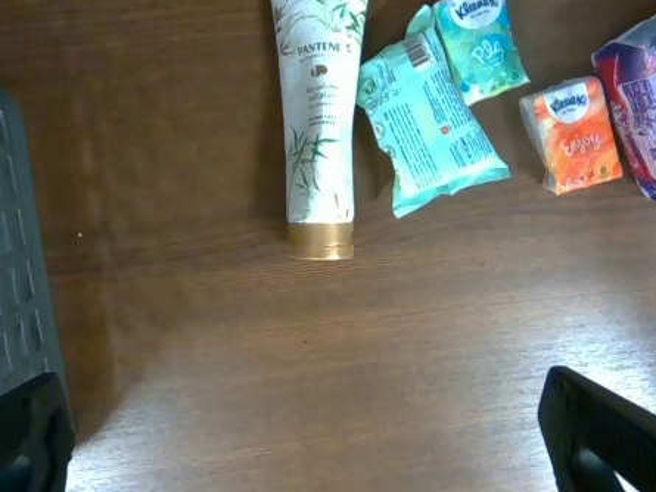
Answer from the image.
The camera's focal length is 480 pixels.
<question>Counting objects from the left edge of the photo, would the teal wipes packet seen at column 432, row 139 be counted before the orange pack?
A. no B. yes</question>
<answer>B</answer>
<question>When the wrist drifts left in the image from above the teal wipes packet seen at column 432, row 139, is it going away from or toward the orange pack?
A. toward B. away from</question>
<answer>B</answer>
